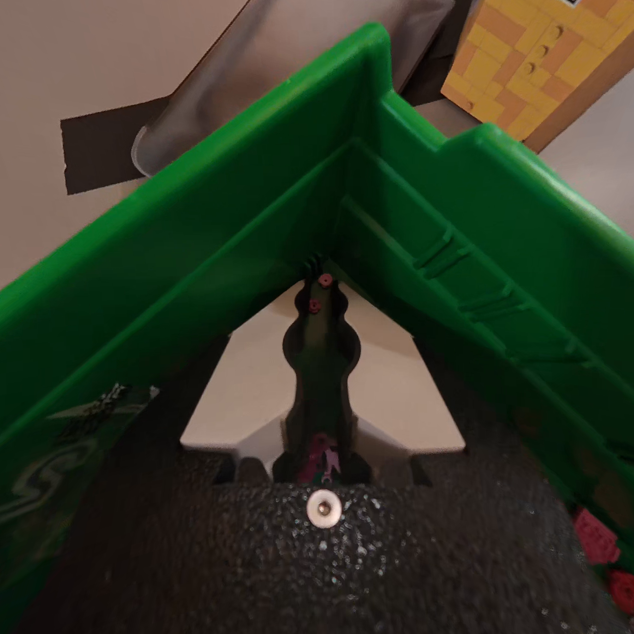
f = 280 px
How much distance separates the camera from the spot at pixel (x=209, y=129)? 16 cm
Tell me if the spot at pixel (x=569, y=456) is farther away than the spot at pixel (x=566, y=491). No
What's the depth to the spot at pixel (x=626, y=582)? 14 cm
